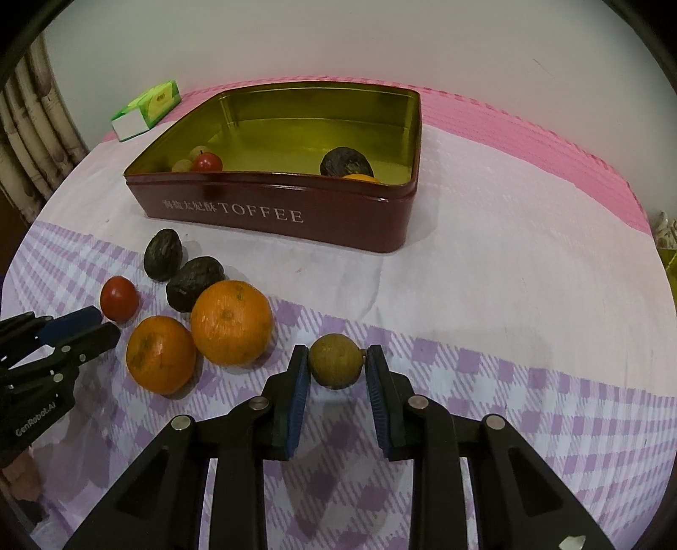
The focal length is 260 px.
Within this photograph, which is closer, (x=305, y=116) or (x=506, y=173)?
(x=506, y=173)

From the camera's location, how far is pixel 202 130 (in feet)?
0.763

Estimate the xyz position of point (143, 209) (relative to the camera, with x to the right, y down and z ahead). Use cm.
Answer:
(-19.3, -7.9, 19.9)

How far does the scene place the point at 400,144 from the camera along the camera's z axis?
0.734 ft

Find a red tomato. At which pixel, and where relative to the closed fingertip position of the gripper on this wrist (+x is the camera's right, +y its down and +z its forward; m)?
(119,298), offset (-0.143, -0.030, -0.002)

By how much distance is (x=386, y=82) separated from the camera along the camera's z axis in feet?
1.060

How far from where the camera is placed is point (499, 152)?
0.738ft

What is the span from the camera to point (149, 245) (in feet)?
0.480

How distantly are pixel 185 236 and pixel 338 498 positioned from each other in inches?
7.81

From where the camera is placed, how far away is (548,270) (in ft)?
0.494

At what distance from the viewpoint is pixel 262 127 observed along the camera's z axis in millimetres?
254

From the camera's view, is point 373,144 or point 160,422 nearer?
point 160,422

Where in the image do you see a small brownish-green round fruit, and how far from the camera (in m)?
(336, 360), 0.108 m

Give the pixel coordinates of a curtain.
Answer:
(33, 140)

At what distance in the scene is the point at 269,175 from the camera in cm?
12.7

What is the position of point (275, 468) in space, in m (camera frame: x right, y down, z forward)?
(-0.030, 0.087, 0.102)

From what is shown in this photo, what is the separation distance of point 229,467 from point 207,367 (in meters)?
0.088

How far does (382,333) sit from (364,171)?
4.41 inches

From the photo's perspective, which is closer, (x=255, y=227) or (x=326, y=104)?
(x=255, y=227)

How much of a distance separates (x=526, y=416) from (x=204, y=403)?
7.05 inches
